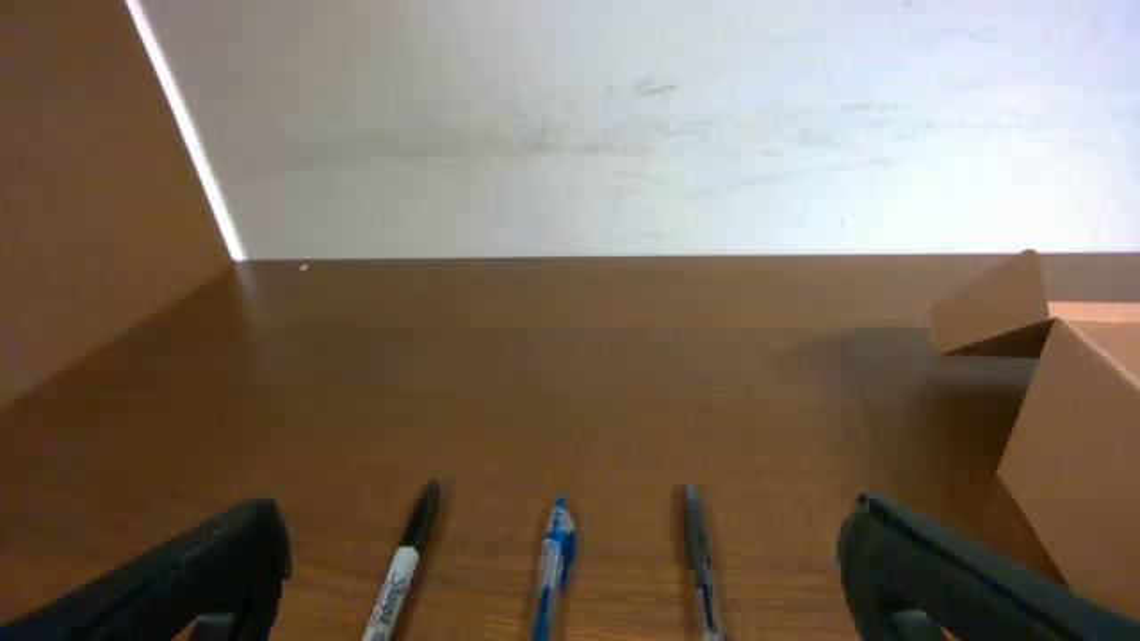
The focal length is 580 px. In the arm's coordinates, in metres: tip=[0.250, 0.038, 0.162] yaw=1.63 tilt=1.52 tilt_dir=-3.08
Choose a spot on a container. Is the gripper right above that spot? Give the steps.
Container: pixel (1087, 410)
Where the gripper would land: below the image
Error right in the image ≈ 0.214 m
Error up in the image ≈ 0.129 m
Image right, in the arm's axes = (cos(yaw), sin(yaw)) = (cos(1.63), sin(1.63)) = (-0.059, 0.998)
Image up, in the arm's axes = (-sin(yaw), cos(yaw)) = (-0.998, -0.059)
Move = error right * image right + error up * image up = 0.214 * (-0.059, 0.998) + 0.129 * (-0.998, -0.059) = (-0.141, 0.206) m
Goal = tip + move = (0.250, 0.038) + (-0.141, 0.206) = (0.109, 0.244) m
Distance to move = sqrt((-0.141)^2 + 0.206^2) = 0.250 m
Lined up (within 0.02 m)? 0.250 >= 0.02, so no
